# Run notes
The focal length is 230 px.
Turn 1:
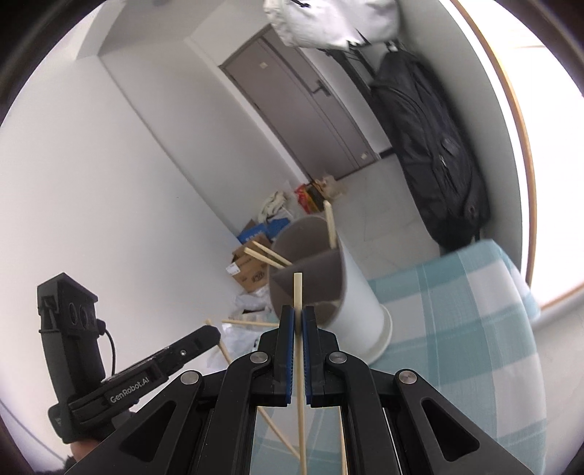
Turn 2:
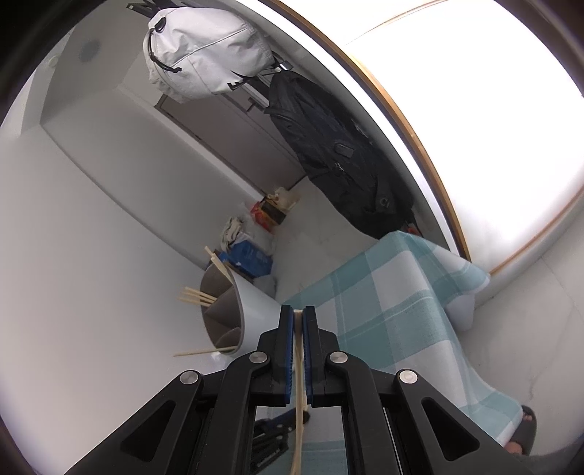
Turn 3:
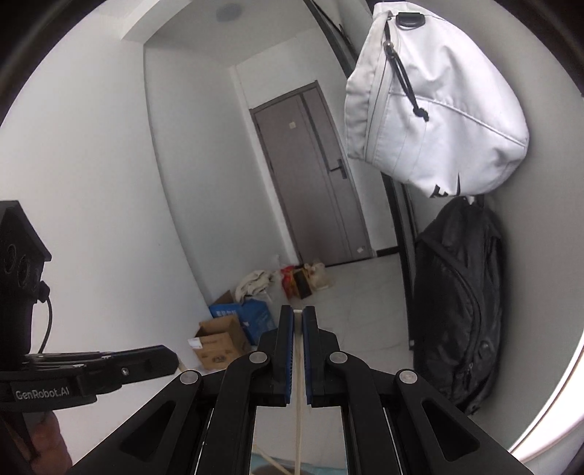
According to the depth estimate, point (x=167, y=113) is 1.17 meters from the camera.
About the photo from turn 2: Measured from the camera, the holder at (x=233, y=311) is 0.32 meters away.
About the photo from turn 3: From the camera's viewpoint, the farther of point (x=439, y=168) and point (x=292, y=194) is point (x=292, y=194).
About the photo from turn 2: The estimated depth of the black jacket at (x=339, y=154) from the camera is 0.39 meters.
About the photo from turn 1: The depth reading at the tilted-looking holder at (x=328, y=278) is 0.26 meters.
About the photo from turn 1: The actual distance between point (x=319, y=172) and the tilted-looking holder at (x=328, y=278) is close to 2.51 meters.
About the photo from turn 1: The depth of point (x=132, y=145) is 0.96 meters.
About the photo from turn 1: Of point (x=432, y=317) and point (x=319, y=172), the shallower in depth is point (x=432, y=317).
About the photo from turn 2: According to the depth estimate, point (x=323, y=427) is 0.21 meters from the camera.
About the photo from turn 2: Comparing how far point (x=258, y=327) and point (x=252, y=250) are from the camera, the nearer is point (x=258, y=327).
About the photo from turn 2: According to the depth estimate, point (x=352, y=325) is 0.29 meters from the camera.
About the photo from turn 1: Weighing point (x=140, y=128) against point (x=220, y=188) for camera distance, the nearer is point (x=140, y=128).
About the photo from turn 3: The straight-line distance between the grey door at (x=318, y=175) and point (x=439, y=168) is 2.19 meters.
